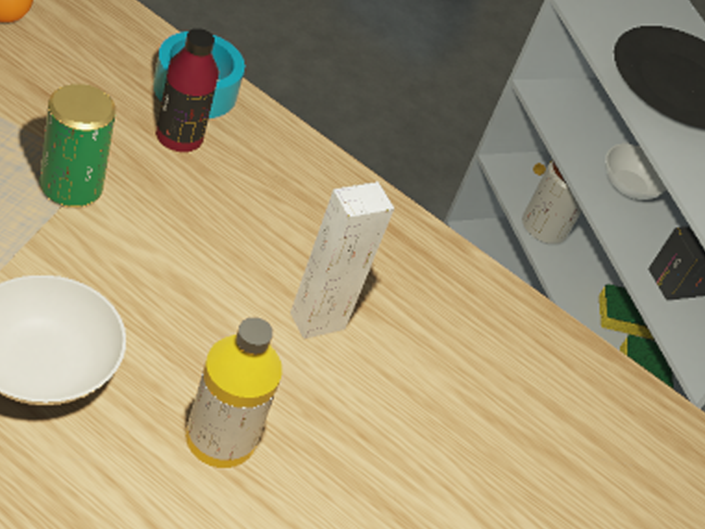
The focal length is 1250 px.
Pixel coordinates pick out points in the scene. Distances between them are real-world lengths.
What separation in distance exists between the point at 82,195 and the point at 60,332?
0.169 m

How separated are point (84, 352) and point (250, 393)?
21.2 cm

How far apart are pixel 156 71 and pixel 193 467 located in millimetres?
520

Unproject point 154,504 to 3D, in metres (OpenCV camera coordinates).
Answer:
(-0.178, 0.215, 1.132)

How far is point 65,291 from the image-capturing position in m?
1.223

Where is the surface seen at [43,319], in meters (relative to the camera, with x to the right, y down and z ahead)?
(-0.298, 0.053, 1.223)

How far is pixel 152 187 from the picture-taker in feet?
4.539

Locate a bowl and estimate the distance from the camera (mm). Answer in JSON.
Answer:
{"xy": [43, 339], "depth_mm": 1213}

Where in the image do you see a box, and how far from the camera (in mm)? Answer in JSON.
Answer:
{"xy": [341, 258], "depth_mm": 1209}

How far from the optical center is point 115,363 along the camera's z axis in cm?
117.6

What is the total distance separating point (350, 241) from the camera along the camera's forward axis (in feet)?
3.914

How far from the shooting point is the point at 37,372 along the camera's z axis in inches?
46.73

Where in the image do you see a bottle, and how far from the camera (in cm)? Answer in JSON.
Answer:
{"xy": [187, 93], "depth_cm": 136.4}

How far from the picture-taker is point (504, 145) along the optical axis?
215.8cm

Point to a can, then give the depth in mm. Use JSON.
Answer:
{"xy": [76, 145], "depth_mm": 1263}

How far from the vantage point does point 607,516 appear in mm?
1248

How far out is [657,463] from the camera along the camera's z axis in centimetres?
131.0
